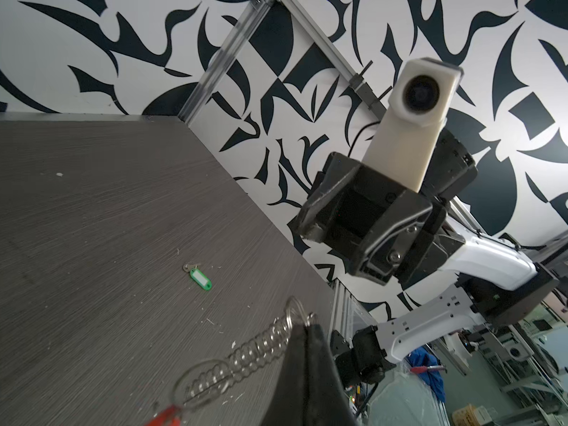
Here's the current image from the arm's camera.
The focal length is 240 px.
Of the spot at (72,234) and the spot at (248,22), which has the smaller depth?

the spot at (72,234)

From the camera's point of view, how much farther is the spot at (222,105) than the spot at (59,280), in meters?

0.432 metres

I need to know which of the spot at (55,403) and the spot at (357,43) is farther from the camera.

the spot at (357,43)

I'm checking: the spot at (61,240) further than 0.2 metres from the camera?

yes

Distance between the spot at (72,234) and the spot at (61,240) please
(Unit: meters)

0.017 metres

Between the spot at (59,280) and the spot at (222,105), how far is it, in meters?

0.598 metres

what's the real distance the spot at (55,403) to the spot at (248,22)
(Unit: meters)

0.782 metres

